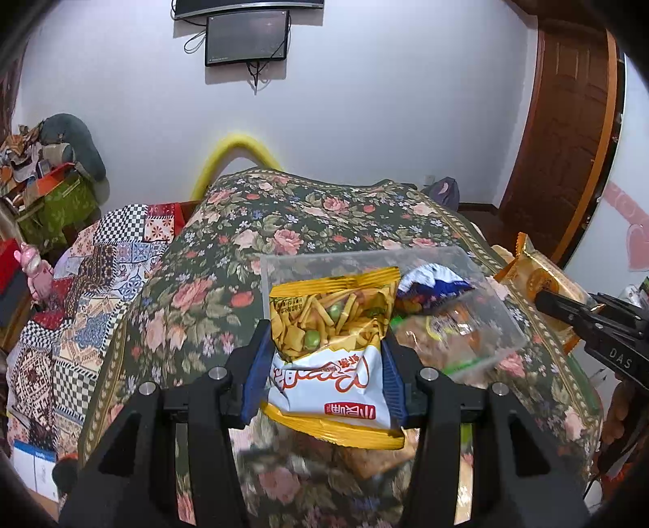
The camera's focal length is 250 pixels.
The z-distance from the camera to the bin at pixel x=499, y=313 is 9 inches.
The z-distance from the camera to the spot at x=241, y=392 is 3 inches.
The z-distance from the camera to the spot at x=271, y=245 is 15 inches.
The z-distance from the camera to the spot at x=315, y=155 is 53 inches.
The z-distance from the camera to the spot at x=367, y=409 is 3 inches.
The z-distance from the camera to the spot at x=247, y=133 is 46 inches.
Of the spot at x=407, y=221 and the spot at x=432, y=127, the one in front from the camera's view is the spot at x=407, y=221.
